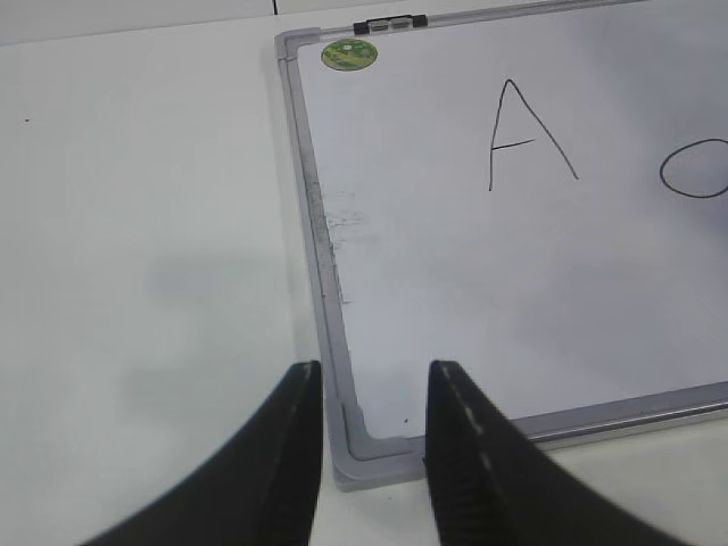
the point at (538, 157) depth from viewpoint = 44.6 centimetres
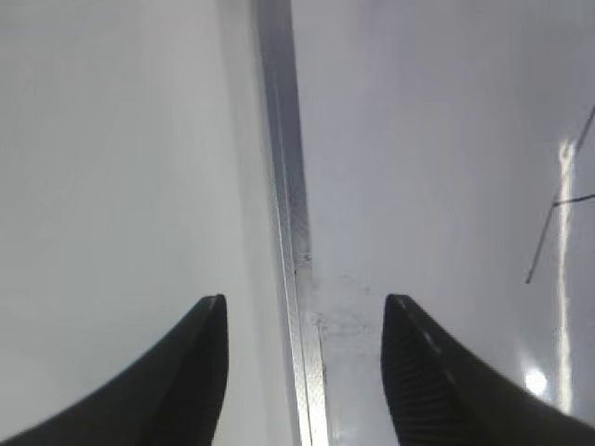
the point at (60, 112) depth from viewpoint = 20.1 centimetres
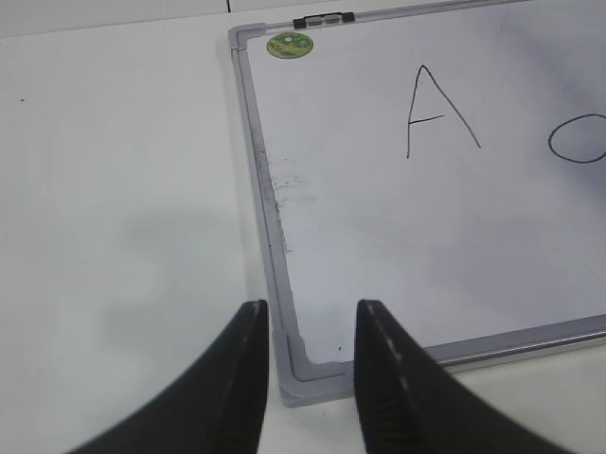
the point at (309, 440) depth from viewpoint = 28.4 centimetres
